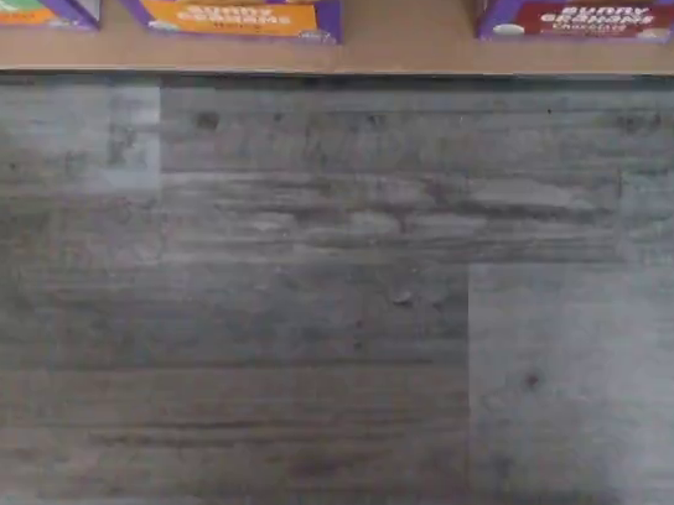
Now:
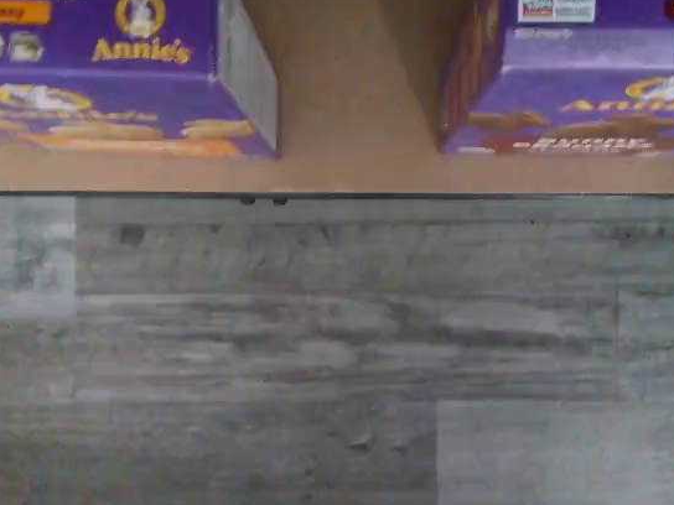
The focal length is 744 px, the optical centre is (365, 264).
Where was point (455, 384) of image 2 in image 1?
[483, 249]
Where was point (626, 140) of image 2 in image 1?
[632, 10]
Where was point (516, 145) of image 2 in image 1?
[543, 18]
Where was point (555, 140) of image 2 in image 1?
[576, 10]
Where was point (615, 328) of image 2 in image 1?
[618, 202]
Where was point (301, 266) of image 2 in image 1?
[352, 149]
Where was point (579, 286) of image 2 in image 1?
[588, 166]
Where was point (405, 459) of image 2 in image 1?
[441, 313]
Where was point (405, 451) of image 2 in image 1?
[441, 306]
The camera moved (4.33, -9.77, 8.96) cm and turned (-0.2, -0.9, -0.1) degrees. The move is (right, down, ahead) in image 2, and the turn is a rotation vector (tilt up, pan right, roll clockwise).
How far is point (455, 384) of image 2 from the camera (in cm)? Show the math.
Match in image 1: (483, 249)
Lens distortion: small
Without the rotation = (483, 249) rotated by (0.2, 0.9, 0.1) degrees = (495, 247)
Parallax in y = 247 - 384 = -137 px
Pixels from centre = 247 - 264 = -17 px
Depth = (focal length * move down - pixels from centre * move ahead) / parallax = (744 * (-9.77) - (-17) * 8.96) / (-137) = (-7268.88 - (-152.32)) / (-137) = -7116.56 / (-137) = 51.9 cm
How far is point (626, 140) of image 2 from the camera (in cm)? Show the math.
Match in image 1: (632, 10)
Lens distortion: small
Without the rotation = (632, 10) rotated by (0.2, 0.9, 0.1) degrees = (646, 6)
Parallax in y = 6 - 140 = -134 px
Pixels from centre = 6 - 264 = -258 px
Depth = (focal length * move down - pixels from centre * move ahead) / parallax = (744 * (-9.77) - (-258) * 8.96) / (-134) = (-7268.88 - (-2311.68)) / (-134) = -4957.2 / (-134) = 37.0 cm
